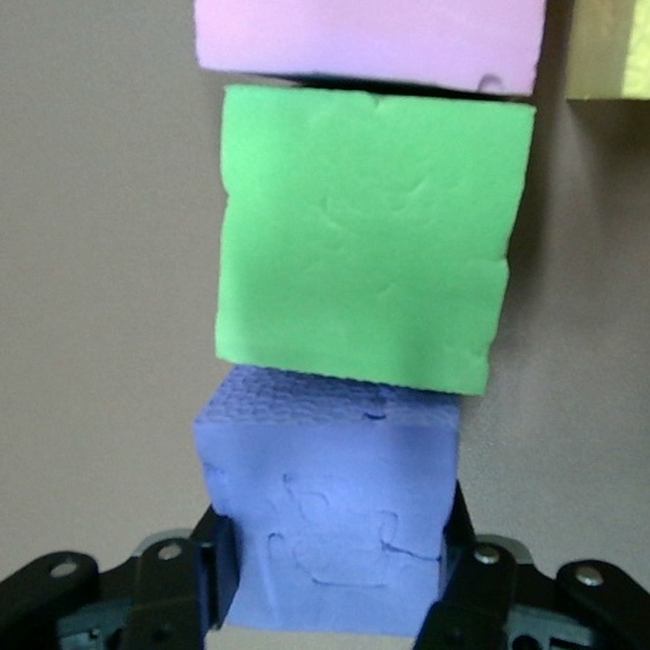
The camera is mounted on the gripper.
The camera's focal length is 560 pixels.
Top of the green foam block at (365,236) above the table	0.06 metres
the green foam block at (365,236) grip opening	0.06 metres
